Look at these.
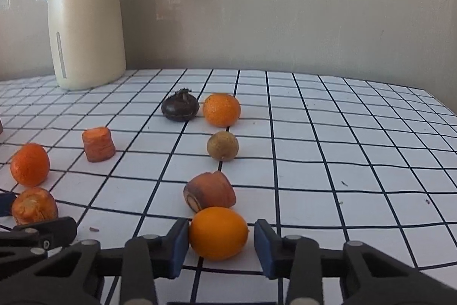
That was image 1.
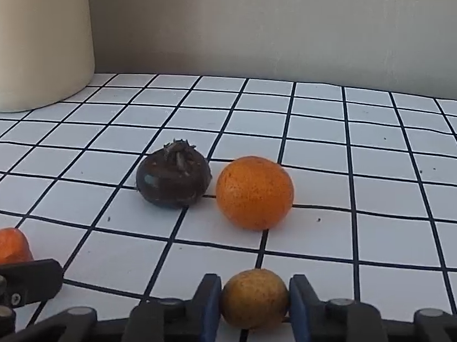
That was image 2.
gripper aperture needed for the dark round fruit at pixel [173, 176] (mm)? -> 42 millimetres
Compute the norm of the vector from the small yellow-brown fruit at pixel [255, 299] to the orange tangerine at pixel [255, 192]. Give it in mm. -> 75 millimetres
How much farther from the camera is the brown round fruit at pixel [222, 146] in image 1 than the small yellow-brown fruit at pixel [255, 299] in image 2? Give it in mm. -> 102 millimetres
